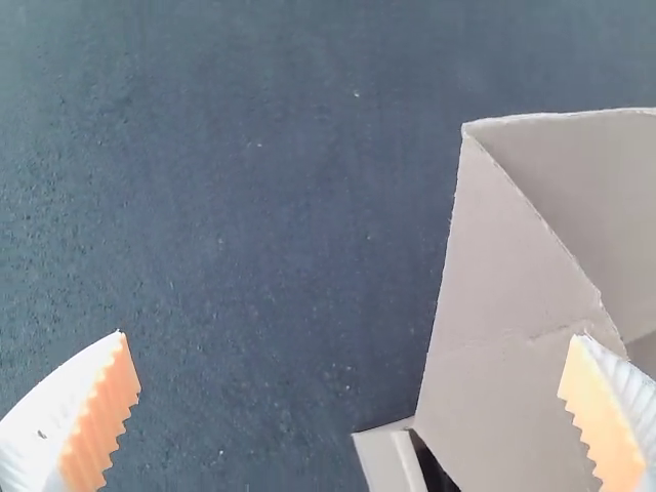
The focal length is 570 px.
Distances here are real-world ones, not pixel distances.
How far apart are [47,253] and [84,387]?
22.1 cm

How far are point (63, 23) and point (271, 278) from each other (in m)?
0.263

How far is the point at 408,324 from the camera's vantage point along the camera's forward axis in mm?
308

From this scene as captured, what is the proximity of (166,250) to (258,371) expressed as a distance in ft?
0.273

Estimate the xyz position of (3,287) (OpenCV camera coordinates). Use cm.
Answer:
(-20.5, 1.8, 26.9)

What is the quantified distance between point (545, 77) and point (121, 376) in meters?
0.386

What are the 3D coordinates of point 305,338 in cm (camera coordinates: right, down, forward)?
(-2.5, 4.3, 29.5)

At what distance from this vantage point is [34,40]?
0.331 metres

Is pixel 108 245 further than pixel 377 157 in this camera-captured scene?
No

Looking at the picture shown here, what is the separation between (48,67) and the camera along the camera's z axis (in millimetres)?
324

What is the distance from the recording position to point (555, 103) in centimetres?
39.0

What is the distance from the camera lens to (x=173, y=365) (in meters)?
0.276

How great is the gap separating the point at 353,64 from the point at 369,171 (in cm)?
8.5

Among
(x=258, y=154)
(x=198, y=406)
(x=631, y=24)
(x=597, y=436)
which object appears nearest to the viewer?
(x=597, y=436)

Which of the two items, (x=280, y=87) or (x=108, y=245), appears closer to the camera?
(x=108, y=245)

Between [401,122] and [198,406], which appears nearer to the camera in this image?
[198,406]

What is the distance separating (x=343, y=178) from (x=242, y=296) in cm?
9.3

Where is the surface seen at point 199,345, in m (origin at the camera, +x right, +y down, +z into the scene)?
(-0.080, 0.047, 0.282)

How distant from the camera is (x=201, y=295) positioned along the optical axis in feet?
0.957

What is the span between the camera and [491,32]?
405 millimetres

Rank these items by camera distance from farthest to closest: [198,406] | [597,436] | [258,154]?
[258,154], [198,406], [597,436]

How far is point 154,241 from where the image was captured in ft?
0.974

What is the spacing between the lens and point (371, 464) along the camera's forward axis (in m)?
0.259
